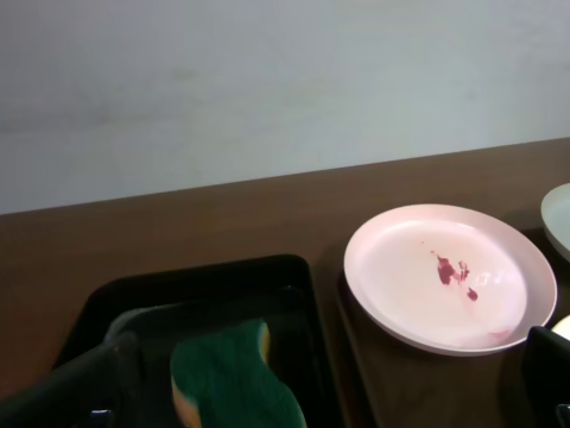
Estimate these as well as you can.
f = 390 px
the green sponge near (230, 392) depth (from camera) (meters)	0.246
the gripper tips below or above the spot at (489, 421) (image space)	above
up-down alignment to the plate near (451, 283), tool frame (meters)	0.144 down
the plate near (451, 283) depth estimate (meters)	0.360
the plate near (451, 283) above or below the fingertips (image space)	above
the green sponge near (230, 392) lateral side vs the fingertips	left
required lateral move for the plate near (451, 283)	right
